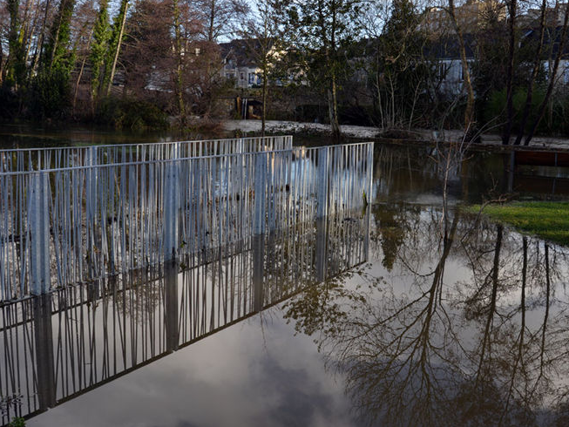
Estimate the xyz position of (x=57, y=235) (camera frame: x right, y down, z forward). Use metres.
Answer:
(-2.09, 0.20, 5.84)

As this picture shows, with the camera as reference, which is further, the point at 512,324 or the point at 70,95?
the point at 70,95

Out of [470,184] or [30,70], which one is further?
[30,70]

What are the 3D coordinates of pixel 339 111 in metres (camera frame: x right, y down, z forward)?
(2.97, -5.56, 34.63)

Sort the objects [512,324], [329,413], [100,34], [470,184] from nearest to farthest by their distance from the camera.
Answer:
[329,413] < [512,324] < [470,184] < [100,34]

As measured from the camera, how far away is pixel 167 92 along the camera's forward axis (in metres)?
28.1

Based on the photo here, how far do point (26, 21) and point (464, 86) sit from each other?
24.9m

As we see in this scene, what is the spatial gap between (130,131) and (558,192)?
20.1 meters

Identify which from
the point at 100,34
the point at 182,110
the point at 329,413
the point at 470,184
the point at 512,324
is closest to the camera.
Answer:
the point at 329,413

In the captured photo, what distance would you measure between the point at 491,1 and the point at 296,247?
24791mm

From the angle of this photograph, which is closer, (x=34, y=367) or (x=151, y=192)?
(x=34, y=367)

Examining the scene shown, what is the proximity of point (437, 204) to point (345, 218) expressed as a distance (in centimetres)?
247

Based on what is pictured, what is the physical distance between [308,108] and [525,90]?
12403mm

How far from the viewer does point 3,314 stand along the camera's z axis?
216 inches

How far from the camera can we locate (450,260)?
7931 millimetres

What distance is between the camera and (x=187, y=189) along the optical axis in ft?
25.0

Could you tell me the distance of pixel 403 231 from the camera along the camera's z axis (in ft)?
31.7

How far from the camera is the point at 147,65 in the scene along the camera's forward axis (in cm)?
2942

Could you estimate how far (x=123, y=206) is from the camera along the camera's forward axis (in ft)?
20.5

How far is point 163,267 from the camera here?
7132mm

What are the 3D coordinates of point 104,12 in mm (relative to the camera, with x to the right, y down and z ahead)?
(-9412, -10530, 32917)

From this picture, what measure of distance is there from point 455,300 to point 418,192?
747 centimetres

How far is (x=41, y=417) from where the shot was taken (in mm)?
3899
